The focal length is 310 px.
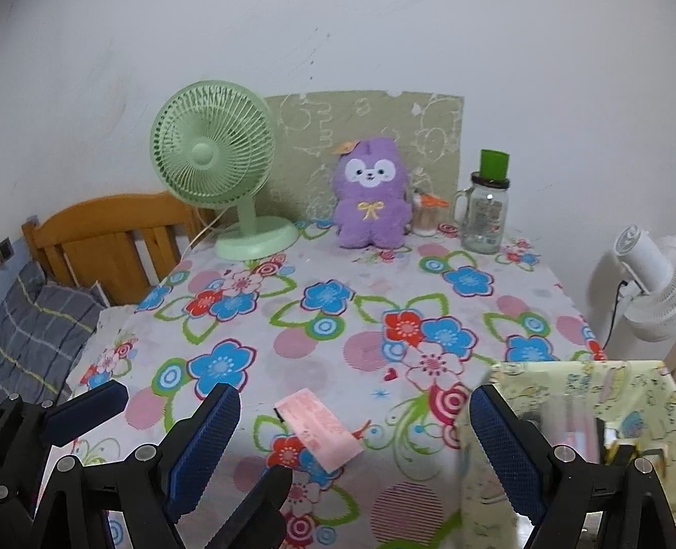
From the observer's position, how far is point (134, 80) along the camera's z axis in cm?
53.9

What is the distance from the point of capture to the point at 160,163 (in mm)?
440

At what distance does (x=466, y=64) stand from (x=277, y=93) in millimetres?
380

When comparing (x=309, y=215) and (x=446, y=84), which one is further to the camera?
(x=309, y=215)

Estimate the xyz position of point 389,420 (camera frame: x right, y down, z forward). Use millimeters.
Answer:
(47, 134, 265)

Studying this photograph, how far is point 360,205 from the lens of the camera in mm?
535

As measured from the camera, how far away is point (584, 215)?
0.578 metres

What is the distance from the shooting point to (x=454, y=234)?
0.606m

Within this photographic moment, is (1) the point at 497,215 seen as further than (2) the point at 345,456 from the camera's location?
Yes

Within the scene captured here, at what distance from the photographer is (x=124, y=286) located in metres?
0.835

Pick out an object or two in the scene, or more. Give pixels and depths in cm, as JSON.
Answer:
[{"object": "pale patterned box", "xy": [591, 436], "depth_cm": 14.0}]

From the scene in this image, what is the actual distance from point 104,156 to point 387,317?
2.786ft

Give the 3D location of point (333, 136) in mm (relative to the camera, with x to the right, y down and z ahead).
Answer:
(-11, -283, 597)

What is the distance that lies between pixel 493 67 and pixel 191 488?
2.330ft

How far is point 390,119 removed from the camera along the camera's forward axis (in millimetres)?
565

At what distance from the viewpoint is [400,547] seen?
161mm

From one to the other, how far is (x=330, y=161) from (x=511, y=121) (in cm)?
39.1

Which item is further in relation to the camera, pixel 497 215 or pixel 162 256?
pixel 162 256
